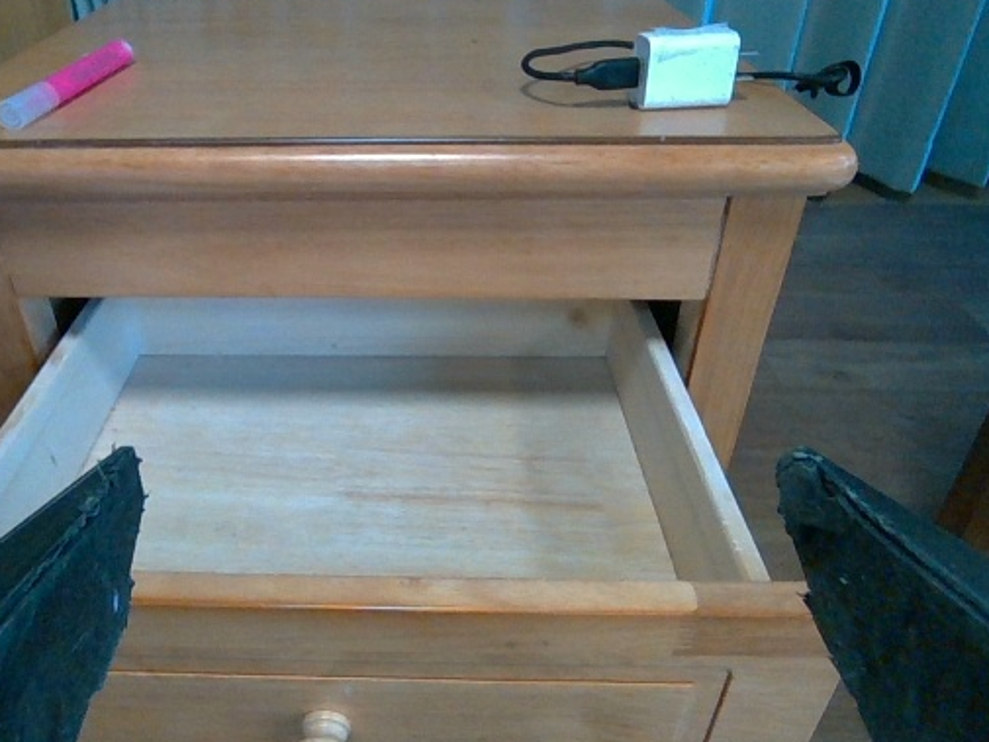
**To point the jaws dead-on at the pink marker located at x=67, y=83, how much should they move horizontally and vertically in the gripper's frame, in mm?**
To line the gripper up with the pink marker located at x=67, y=83 in its own frame, it should move 184 mm to the left and 44 mm down.

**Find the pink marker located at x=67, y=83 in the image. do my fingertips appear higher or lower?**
In the image, the fingertips appear lower than the pink marker located at x=67, y=83.

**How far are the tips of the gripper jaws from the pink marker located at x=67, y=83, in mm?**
Distance from the claw tips to the pink marker located at x=67, y=83 is estimated at 397 mm.

